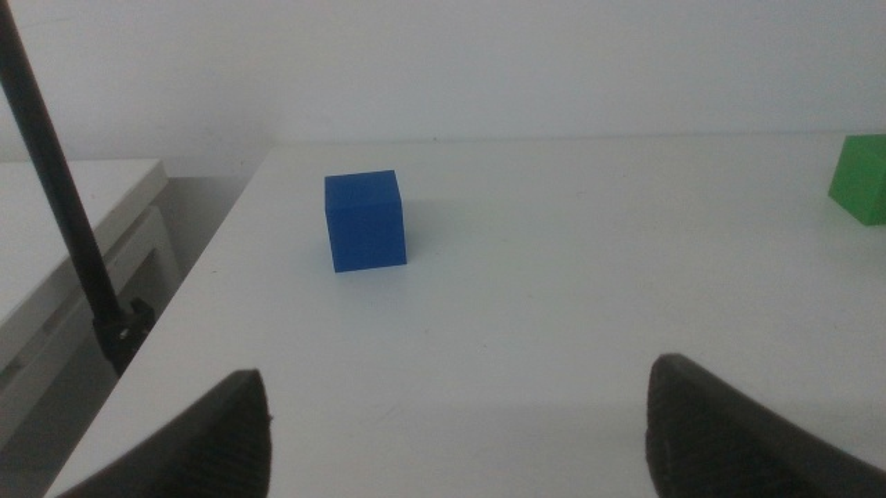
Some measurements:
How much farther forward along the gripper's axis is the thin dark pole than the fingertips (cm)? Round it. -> Approximately 31 cm.
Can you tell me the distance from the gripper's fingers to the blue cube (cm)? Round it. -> Approximately 31 cm.
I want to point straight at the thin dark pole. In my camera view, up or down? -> Up.
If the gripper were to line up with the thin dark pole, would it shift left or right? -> Left.
